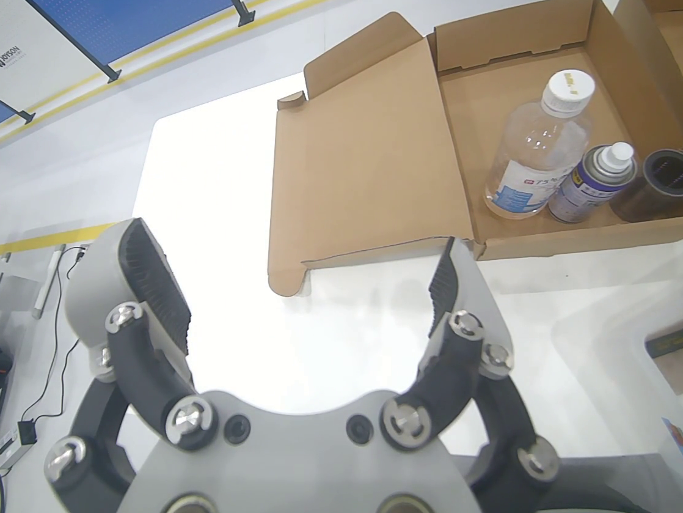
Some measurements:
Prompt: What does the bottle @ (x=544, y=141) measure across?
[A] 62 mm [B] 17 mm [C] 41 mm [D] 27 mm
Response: A

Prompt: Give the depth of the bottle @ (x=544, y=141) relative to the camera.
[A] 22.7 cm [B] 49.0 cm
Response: A

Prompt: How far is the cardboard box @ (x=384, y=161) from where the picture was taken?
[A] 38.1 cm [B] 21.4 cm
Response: A

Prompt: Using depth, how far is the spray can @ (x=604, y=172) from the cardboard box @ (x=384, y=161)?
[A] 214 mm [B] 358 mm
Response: A

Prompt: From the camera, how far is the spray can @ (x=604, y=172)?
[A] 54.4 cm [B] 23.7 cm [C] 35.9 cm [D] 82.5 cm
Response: B

